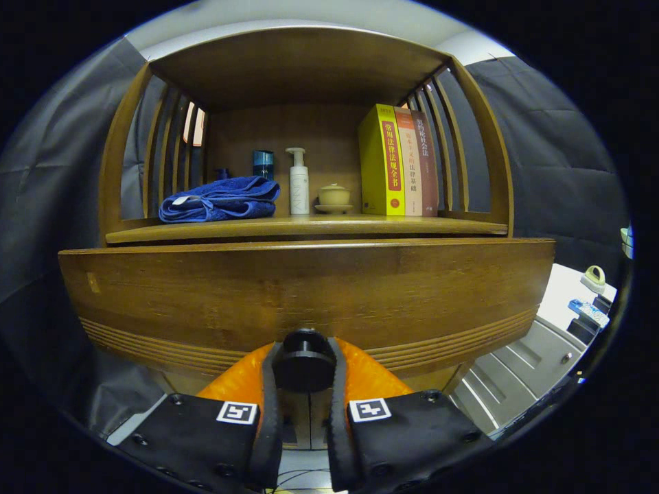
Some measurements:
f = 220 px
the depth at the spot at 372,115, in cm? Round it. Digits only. 43
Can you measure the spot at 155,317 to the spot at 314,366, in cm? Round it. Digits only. 14
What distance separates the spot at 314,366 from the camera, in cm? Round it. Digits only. 11
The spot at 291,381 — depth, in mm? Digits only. 105
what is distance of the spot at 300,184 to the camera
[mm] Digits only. 544
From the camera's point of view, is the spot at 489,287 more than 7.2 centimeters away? Yes
